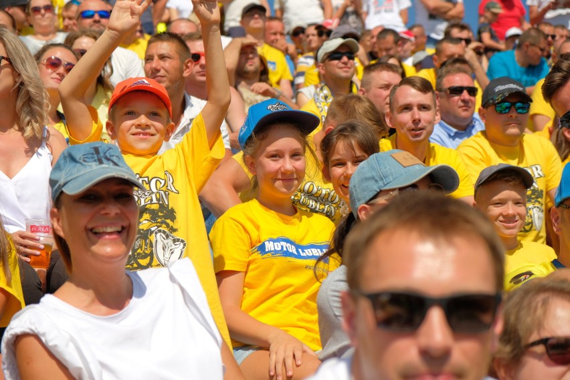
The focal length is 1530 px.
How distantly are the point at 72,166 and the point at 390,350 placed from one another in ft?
8.19

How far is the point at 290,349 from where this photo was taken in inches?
264

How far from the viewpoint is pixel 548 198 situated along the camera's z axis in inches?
434

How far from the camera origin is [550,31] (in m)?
20.7

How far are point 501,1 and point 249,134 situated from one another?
16.2m

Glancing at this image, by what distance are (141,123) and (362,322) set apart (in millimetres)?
5092

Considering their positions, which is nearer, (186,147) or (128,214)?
(128,214)

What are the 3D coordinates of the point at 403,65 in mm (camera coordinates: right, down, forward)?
(1301, -1363, 16766)

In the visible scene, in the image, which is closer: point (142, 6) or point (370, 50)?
point (142, 6)

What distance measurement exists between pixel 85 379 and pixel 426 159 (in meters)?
6.21

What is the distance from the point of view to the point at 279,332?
6.96 m

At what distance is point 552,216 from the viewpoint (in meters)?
7.66

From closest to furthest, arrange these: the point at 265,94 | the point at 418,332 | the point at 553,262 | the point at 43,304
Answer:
the point at 418,332 < the point at 43,304 < the point at 553,262 < the point at 265,94

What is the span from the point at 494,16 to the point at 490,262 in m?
21.0

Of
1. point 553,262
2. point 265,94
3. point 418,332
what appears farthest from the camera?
point 265,94

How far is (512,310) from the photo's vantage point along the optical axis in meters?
4.41

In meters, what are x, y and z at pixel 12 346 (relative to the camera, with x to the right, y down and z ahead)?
(-0.87, 0.50, 4.86)

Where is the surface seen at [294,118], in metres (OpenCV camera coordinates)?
(0.05, -0.39, 8.34)

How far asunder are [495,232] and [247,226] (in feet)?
15.3

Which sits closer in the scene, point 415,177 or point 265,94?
point 415,177

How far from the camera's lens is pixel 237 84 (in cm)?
1477

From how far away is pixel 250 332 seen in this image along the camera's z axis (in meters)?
7.05

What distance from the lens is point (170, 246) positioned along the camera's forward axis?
7.44 metres
